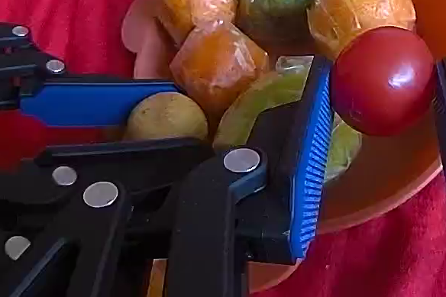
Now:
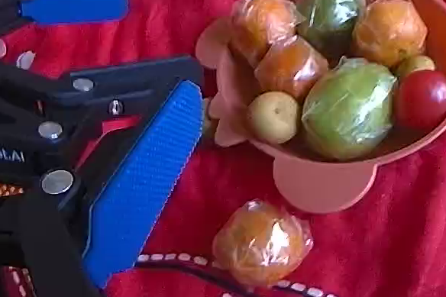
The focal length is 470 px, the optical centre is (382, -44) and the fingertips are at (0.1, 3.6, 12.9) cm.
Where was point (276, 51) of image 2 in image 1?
[194, 41]
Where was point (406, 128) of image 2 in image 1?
[362, 167]
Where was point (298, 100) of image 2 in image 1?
[212, 117]
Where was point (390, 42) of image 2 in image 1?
[352, 36]
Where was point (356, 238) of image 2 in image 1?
out of view
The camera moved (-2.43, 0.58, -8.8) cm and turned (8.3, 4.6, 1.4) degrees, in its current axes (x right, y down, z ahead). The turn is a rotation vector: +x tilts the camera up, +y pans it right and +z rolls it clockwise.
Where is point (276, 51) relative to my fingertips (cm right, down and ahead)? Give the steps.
In image 1: (194, 41)
Lens distortion: significant, but it mostly cancels in the depth
With the camera's turn undone = (194, 41) rotated by (-8.3, -4.6, -1.4) degrees = (143, 124)
Disparity in x = 143 - 276 = -133 px
Pixels from centre = 143 - 382 = -239 px
Depth = (focal length * move right - pixels from centre * move ahead) / disparity = (470 * (-2.43) - (-239) * (-8.8)) / (-133) = (-1142.1 - 2103.2) / (-133) = -3245.3 / (-133) = 24.4 cm
Right of the camera ≈ -5.7 cm
Down from the camera ≈ 5.1 cm
Offset = (right, down, depth) - fingertips = (-5.7, 5.1, 24.4) - (0.1, 3.6, 12.9) = (-5.8, 1.5, 11.5) cm
Between the fingers? no
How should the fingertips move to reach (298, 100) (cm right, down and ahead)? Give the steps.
In image 1: (212, 117)
Lens distortion: significant, but it mostly cancels in the depth
With the camera's turn undone = (212, 117) rotated by (-8.3, -4.6, -1.4) degrees = (160, 210)
Disparity in x = 160 - 298 = -138 px
Pixels from centre = 160 - 382 = -222 px
Depth = (focal length * move right - pixels from centre * move ahead) / disparity = (470 * (-2.43) - (-222) * (-8.8)) / (-138) = (-1142.1 - 1953.6) / (-138) = -3095.7 / (-138) = 22.4 cm
Right of the camera ≈ -4.2 cm
Down from the camera ≈ 7.2 cm
Offset = (right, down, depth) - fingertips = (-4.2, 7.2, 22.4) - (0.1, 3.6, 12.9) = (-4.3, 3.6, 9.5) cm
Between the fingers? no
